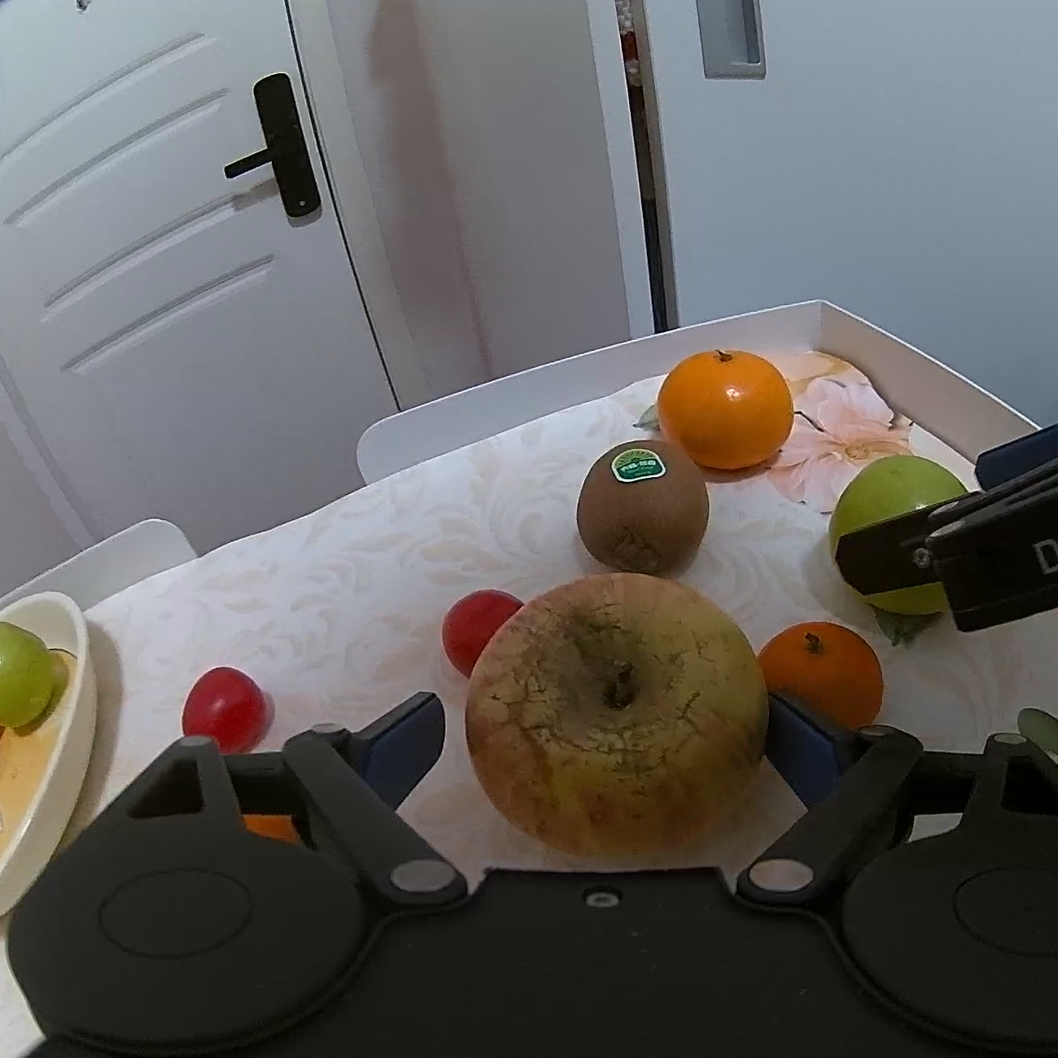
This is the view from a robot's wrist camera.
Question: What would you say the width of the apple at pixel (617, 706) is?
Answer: 66 millimeters

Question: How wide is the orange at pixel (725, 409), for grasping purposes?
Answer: 61 millimeters

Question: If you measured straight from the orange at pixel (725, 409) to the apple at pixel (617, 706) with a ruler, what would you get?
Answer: 162 millimeters

